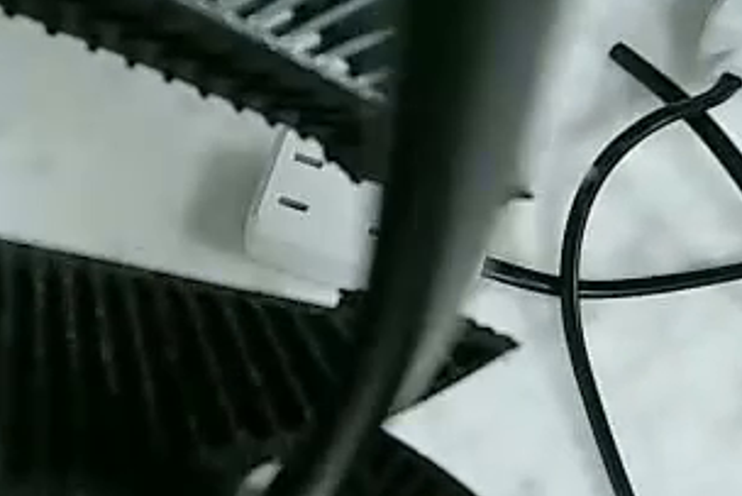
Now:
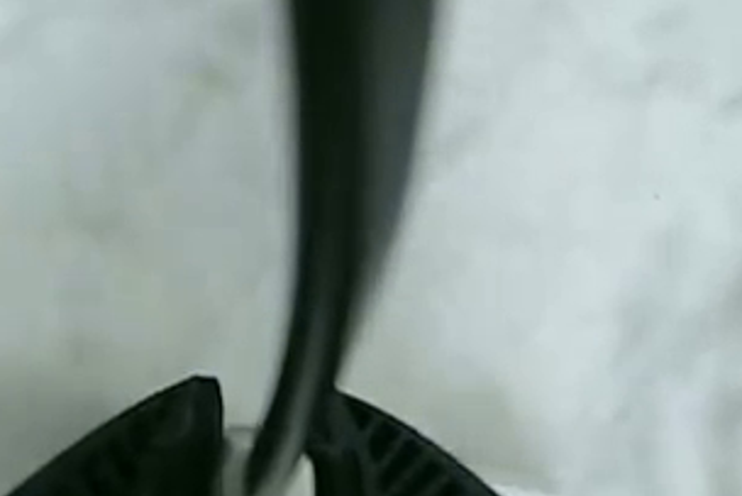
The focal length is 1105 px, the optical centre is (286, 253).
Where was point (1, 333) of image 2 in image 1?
hidden
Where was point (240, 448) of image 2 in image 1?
on the gripper
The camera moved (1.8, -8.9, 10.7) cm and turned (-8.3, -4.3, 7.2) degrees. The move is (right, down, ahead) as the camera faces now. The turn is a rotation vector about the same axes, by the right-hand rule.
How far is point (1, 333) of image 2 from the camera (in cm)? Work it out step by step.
Match in image 1: hidden, so can't triangulate
Depth ~ 17.2 cm
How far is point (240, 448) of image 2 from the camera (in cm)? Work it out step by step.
Match in image 1: it moves with the camera, so can't triangulate
Depth ~ 12.3 cm
